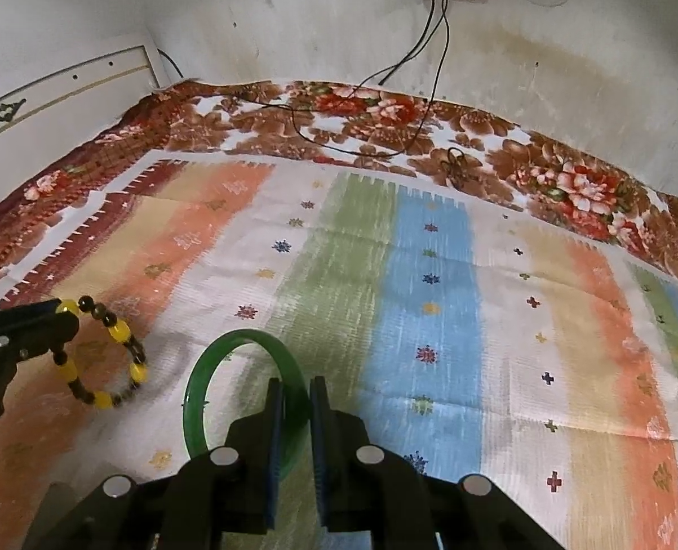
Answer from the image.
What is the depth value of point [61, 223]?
It's roughly 44.7 cm from the lens.
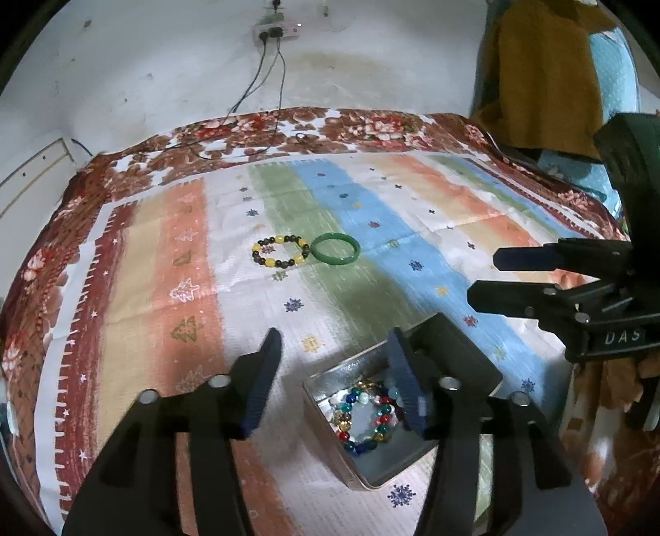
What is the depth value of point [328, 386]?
It's roughly 19.1 cm from the lens.
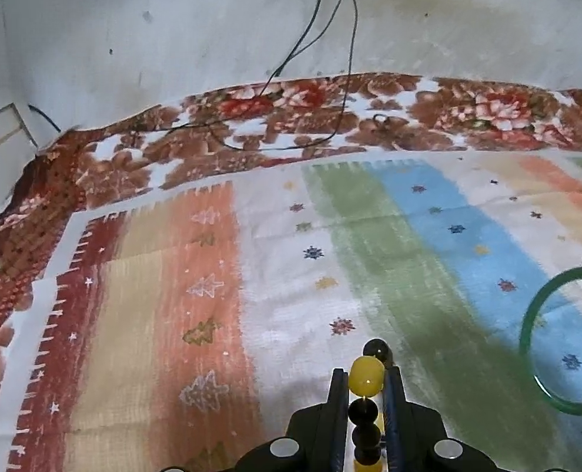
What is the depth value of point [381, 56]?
It's roughly 92.1 cm from the lens.
